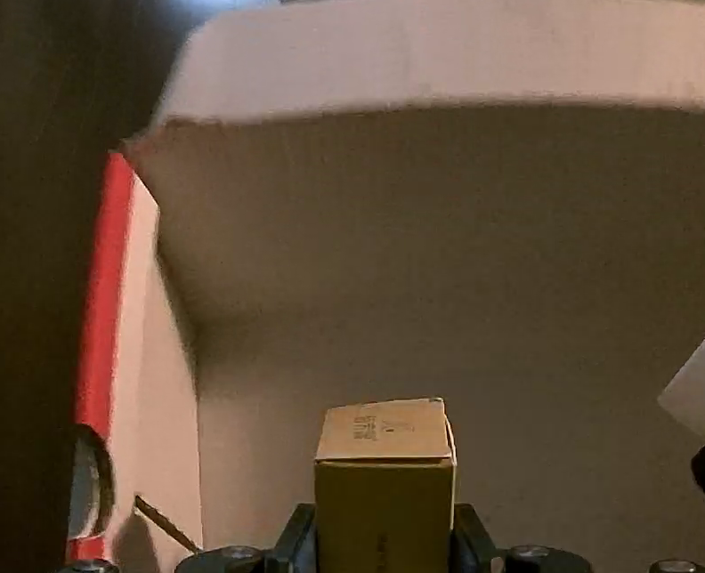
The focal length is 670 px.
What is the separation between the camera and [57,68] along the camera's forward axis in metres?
1.721

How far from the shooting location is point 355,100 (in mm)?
372

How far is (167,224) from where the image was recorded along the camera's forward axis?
233mm

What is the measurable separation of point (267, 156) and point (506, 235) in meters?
0.099

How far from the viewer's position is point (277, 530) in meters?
0.239

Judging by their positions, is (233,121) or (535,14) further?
(535,14)

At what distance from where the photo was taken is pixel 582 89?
0.375 m

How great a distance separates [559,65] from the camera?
0.388m

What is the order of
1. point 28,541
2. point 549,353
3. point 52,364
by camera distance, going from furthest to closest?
point 52,364, point 28,541, point 549,353

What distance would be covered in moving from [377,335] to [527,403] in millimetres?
69

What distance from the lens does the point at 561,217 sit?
0.814 feet

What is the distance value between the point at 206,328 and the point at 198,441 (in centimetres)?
5.1

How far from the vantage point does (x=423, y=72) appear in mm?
384

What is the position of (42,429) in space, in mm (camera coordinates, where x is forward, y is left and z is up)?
(1122, 578, -250)

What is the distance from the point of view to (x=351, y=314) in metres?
0.288

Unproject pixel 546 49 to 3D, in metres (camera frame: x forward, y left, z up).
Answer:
(0.397, -0.121, 0.155)

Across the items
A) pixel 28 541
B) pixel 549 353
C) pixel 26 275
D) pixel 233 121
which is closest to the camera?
pixel 233 121

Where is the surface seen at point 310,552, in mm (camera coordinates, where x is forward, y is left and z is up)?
(126, 9, -53)

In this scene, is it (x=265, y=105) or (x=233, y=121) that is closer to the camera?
(x=233, y=121)

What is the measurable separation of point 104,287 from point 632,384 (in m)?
0.209

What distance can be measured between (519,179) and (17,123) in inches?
67.64

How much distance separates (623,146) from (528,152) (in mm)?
35

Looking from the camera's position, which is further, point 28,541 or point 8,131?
point 8,131
